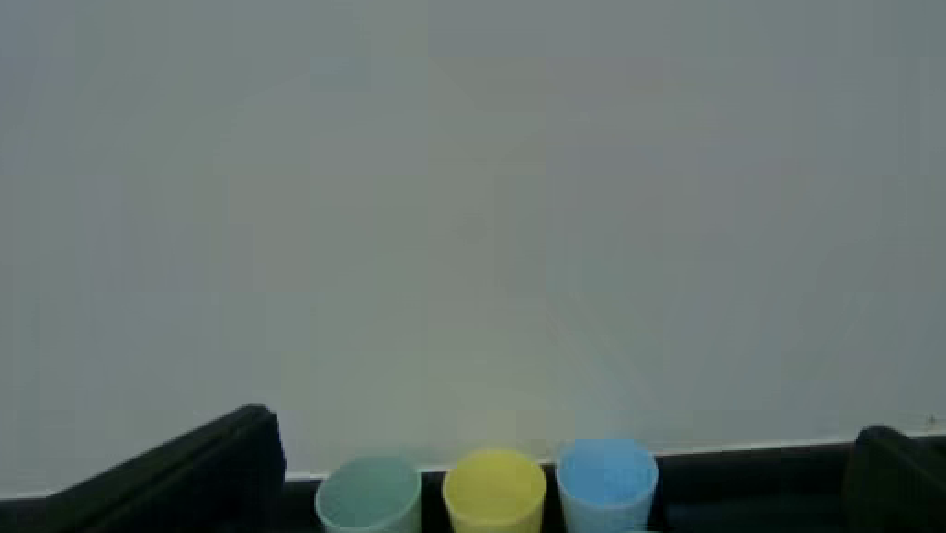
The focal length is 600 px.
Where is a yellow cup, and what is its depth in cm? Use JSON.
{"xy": [495, 484], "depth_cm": 44.4}
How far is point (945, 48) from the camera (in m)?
0.388
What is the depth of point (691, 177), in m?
0.410
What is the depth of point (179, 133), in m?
0.381
